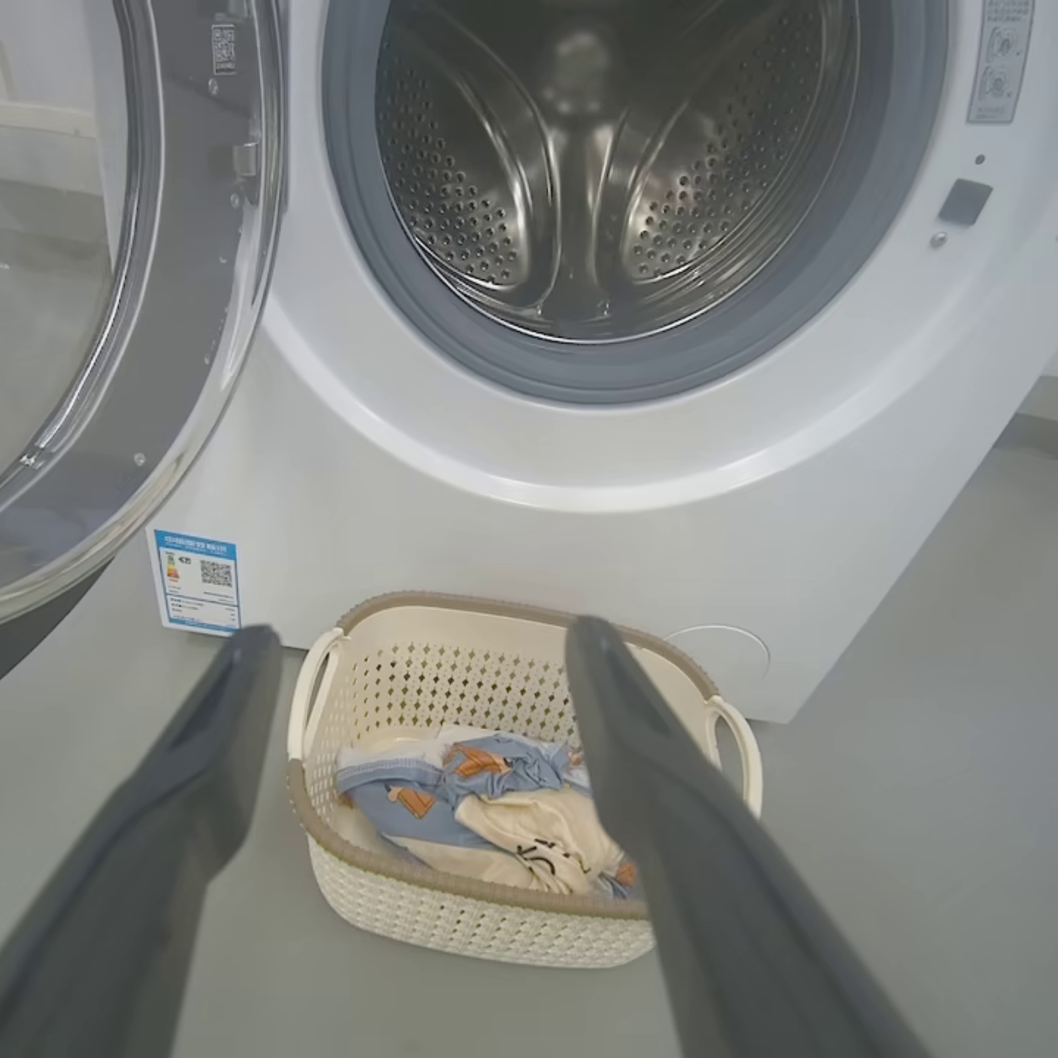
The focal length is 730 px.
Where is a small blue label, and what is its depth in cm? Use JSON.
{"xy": [199, 567], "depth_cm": 57.9}
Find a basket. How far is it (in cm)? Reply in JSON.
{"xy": [434, 659], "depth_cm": 57.3}
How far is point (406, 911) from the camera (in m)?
0.418
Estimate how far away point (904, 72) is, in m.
0.358
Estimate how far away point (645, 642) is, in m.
0.541
